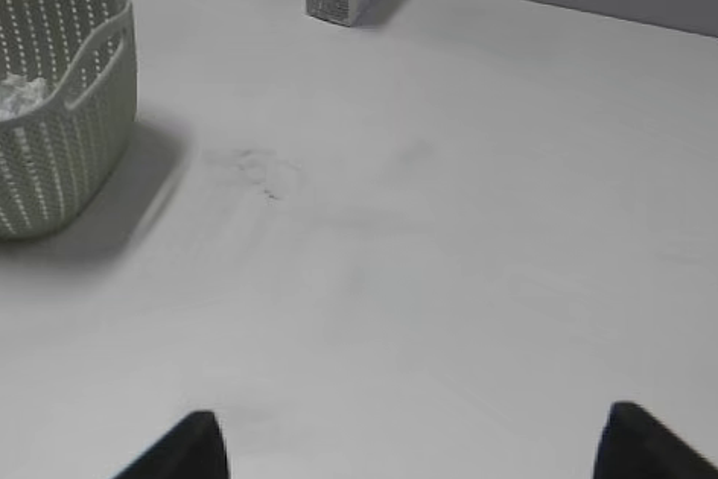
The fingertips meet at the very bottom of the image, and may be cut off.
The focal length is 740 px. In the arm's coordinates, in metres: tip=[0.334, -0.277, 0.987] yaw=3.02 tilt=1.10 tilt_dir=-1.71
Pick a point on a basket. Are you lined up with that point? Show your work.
Basket: at (25, 126)
Spot straight below the gripper: below the image
Gap right in the image: about -0.171 m
Gap up in the image: about 0.228 m
Image right, in the arm's axes = (cos(yaw), sin(yaw)) = (cos(3.02), sin(3.02)) = (-0.993, 0.121)
Image up, in the arm's axes = (-sin(yaw), cos(yaw)) = (-0.121, -0.993)
Move = gap right * image right + gap up * image up = -0.171 * (-0.993, 0.121) + 0.228 * (-0.121, -0.993) = (0.142, -0.247) m
Goal = tip + move = (0.334, -0.277) + (0.142, -0.247) = (0.476, -0.524) m
Distance to move = sqrt(0.142^2 + (-0.247)^2) = 0.285 m
Lined up (within 0.02 m)? 0.285 >= 0.02, so no
